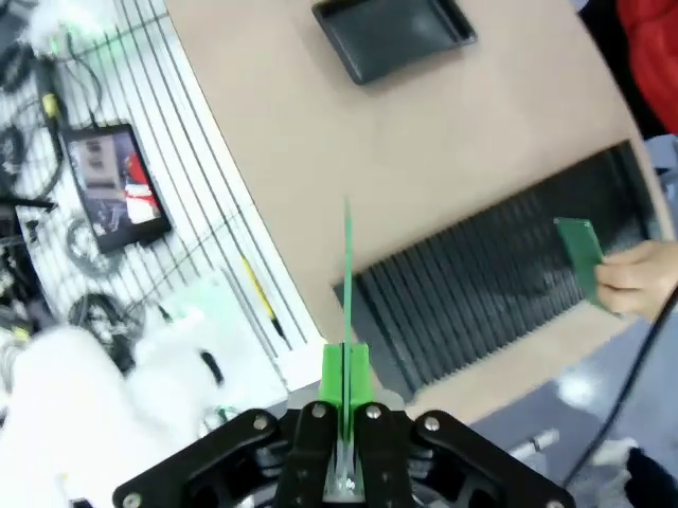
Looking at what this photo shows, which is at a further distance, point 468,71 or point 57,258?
point 57,258

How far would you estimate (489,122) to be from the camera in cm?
46.4

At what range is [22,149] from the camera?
0.617m

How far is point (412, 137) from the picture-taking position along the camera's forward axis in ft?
1.543

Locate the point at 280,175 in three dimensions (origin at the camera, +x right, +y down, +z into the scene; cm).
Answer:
(-7.4, -11.7, 48.1)

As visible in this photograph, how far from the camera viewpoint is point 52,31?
522 mm

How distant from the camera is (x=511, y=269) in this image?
0.459 m

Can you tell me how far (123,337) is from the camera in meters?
0.628

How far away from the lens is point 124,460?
1.007 feet

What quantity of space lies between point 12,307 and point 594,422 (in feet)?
7.283

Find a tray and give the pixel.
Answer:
[392, 32]

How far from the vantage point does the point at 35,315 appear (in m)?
0.662

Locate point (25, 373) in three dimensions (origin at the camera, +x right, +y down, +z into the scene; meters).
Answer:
(-0.302, 0.104, 0.269)

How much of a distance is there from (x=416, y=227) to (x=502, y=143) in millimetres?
170

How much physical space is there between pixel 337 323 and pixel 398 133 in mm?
261

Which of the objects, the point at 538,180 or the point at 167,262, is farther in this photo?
the point at 167,262

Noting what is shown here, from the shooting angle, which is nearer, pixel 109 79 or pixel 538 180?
pixel 538 180

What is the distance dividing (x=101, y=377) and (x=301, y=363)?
1.220 feet
